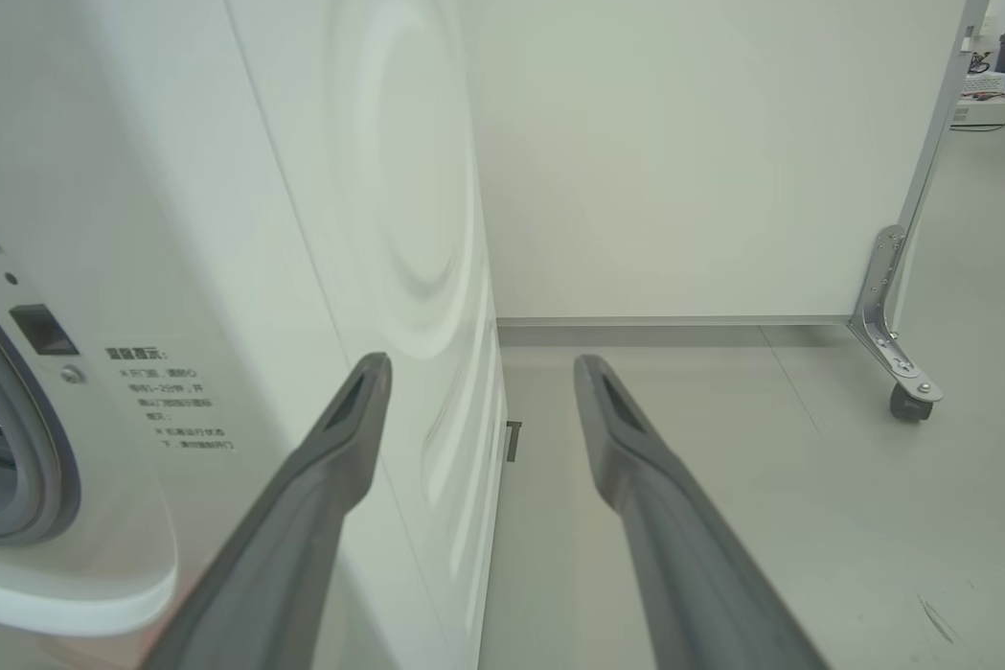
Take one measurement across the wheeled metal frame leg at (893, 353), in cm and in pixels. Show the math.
Real size ~ 26.1 cm
Edge pixels: (871, 253), (908, 419)
Apparent size = sqrt((908 - 871)**2 + (419 - 253)**2) = 170 px
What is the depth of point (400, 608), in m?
0.27
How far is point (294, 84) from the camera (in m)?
0.18
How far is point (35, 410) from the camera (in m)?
0.21
